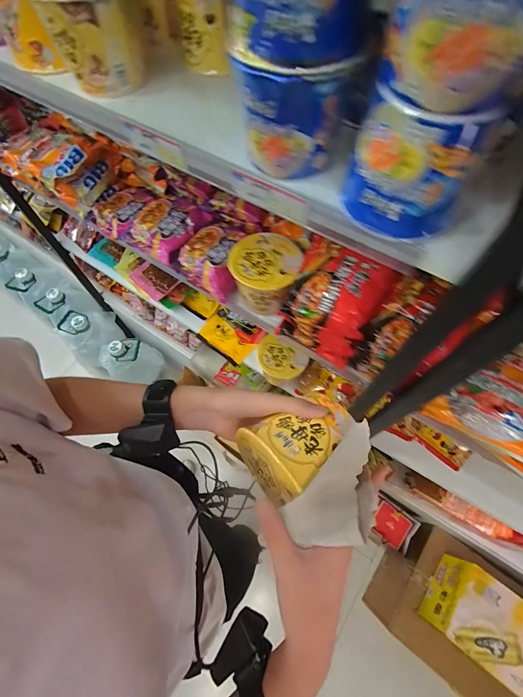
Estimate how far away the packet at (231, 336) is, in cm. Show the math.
Endpoints: (208, 318), (253, 350)
True span ≈ 16.7 cm
Apparent span = sqrt((253 - 208)^2 + (350 - 318)^2) = 55 px
Focal length ≈ 310 px
Depth = focal length * true span / apparent span = 310 * 16.7 / 55 = 94.1 cm
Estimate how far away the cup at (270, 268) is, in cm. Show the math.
Endpoints: (289, 239), (252, 309)
True span ≈ 15.2 cm
Apparent span = sqrt((289 - 252)^2 + (309 - 239)^2) = 79 px
Depth = focal length * true span / apparent span = 310 * 15.2 / 79 = 59.6 cm
